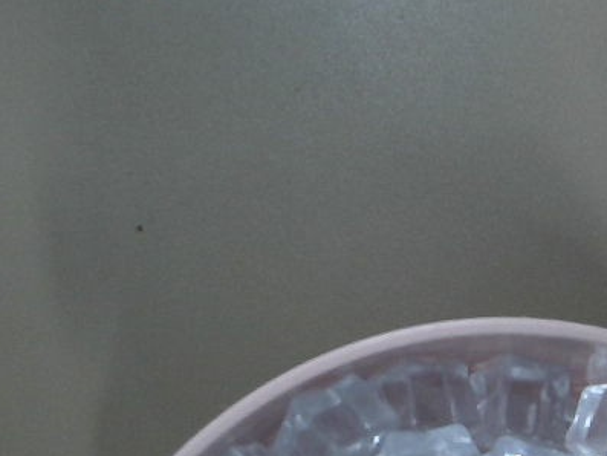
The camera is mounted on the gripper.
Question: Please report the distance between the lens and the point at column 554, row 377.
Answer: 17.8 cm

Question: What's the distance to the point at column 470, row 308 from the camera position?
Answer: 24.5 cm

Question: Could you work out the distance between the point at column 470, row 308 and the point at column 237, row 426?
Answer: 11.5 cm

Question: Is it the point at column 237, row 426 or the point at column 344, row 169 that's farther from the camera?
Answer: The point at column 344, row 169

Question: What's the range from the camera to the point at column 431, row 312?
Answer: 24.6 cm

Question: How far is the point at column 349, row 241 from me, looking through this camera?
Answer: 25.0 cm

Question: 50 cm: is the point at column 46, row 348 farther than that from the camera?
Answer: No

